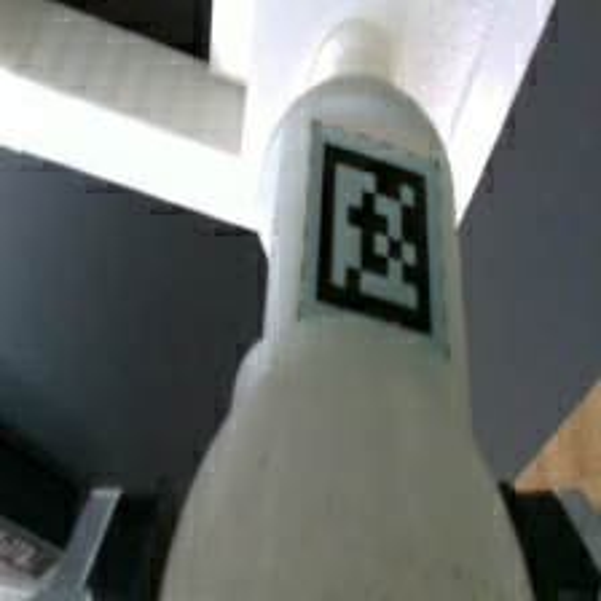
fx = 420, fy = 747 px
Find the depth of the spot at column 9, row 368.
About 0.272m.
Let me know the depth of the spot at column 178, row 403.
About 0.285m.
From the spot at column 46, row 519, how far is the spot at column 194, row 363?
About 0.160m.
Can you tell how far the spot at column 194, row 363 is from the camera?
About 0.265m.
